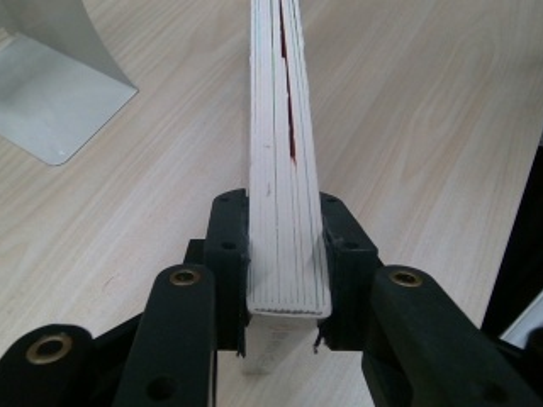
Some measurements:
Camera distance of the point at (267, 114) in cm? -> ~13.0 cm
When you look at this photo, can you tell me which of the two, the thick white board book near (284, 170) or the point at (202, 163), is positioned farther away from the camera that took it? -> The point at (202, 163)
